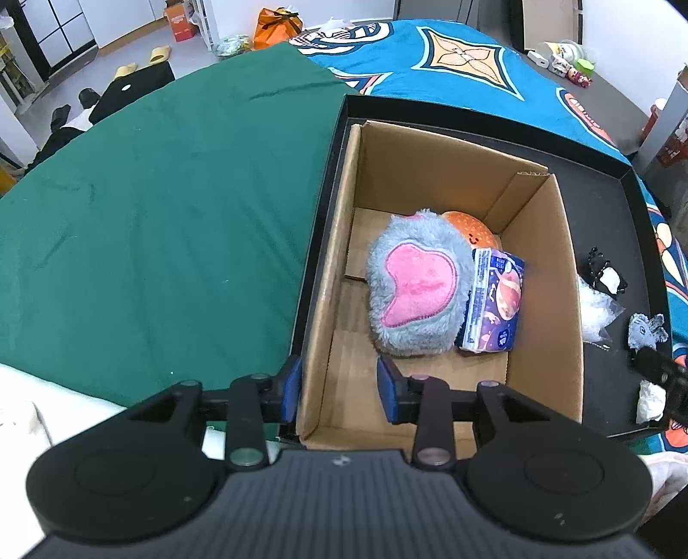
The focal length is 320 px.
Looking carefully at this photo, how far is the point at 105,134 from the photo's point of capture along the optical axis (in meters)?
0.354

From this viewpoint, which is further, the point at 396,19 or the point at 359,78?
the point at 396,19

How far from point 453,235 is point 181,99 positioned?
17.08 inches

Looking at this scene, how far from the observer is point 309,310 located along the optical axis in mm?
233

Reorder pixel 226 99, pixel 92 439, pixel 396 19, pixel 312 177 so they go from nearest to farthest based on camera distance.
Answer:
pixel 92 439
pixel 312 177
pixel 226 99
pixel 396 19

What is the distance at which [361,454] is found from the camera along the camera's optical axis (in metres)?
0.063

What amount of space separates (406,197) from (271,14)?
119.5 cm

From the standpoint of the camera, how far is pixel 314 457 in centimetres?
6.2

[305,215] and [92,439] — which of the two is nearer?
[92,439]

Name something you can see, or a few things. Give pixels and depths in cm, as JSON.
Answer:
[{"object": "grey-and-pink plush toy", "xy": [415, 297], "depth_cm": 17.2}]

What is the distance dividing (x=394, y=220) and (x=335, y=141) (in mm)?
125

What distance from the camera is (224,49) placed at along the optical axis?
36.70 inches

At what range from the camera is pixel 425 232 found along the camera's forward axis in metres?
0.182

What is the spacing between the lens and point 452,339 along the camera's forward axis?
0.184 m

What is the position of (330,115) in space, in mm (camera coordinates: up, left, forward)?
(202, 11, 341)

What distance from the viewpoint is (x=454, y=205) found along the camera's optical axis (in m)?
0.242

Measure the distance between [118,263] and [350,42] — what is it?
472 millimetres

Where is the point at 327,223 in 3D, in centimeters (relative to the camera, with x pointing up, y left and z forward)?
(5.2, 1.1, 26.3)
